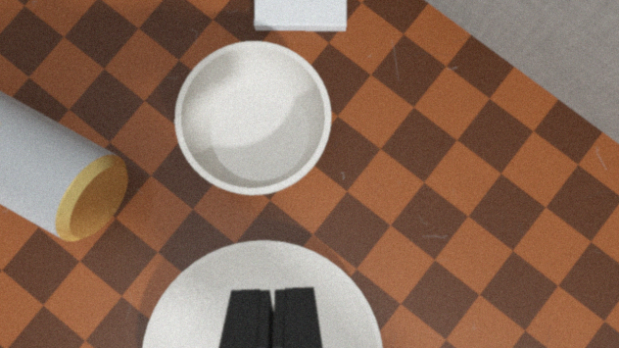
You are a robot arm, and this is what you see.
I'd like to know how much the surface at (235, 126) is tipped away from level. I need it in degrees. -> 0°.
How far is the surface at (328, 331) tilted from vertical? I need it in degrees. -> 90°.
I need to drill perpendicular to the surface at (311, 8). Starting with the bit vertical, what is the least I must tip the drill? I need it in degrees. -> 0°.
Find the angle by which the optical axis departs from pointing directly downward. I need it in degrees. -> 11°.
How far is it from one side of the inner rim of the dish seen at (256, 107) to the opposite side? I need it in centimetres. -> 7.6 cm.
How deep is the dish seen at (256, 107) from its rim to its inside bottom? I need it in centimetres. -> 2.9 cm.
